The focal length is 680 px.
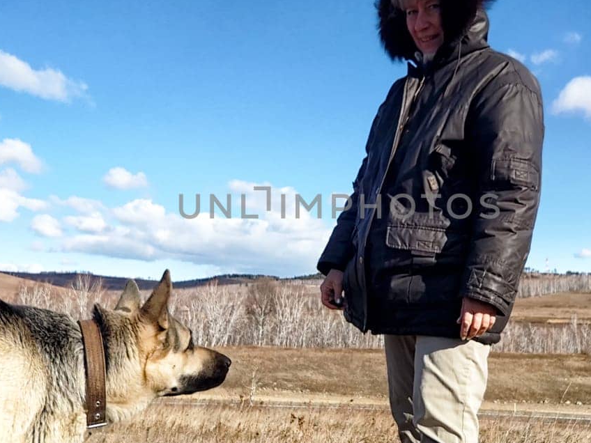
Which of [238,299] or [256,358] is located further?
[238,299]

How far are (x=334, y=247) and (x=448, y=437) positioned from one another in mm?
1374

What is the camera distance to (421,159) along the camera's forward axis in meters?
3.36

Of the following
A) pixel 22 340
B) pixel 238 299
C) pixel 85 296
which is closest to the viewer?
pixel 22 340

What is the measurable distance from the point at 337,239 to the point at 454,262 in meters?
1.07

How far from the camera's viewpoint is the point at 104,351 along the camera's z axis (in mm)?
4008

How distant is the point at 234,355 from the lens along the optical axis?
4324 cm

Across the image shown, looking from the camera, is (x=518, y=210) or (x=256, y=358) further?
(x=256, y=358)

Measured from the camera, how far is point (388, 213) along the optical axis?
344cm

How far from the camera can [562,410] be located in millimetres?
29888

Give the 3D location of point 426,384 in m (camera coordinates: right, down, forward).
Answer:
(0.62, 0.77, 3.20)

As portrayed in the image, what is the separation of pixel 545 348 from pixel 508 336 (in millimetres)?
4595

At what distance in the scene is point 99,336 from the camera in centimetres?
398

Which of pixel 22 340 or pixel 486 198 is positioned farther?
pixel 22 340

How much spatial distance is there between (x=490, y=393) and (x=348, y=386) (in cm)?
774

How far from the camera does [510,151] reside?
124 inches

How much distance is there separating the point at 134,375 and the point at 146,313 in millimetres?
364

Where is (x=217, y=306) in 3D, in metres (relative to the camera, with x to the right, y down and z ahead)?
(-7.70, 8.48, 69.61)

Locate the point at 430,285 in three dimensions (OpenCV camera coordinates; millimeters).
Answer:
(649, 305, 3255)

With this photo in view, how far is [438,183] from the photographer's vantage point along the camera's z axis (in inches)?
131

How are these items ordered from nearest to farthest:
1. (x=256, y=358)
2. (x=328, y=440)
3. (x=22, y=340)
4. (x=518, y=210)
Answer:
1. (x=518, y=210)
2. (x=22, y=340)
3. (x=328, y=440)
4. (x=256, y=358)

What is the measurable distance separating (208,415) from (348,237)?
11.5m

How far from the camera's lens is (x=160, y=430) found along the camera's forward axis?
1033 cm
